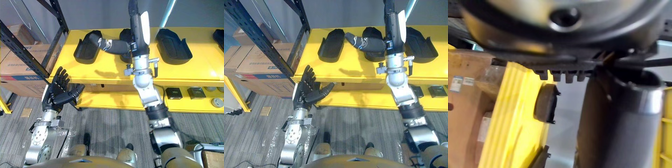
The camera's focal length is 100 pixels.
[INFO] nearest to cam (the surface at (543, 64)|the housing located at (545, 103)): The surface at (543, 64)
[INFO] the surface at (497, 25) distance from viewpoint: 41 mm
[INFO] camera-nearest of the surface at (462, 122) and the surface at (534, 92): The surface at (534, 92)
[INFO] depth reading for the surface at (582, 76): 106 mm
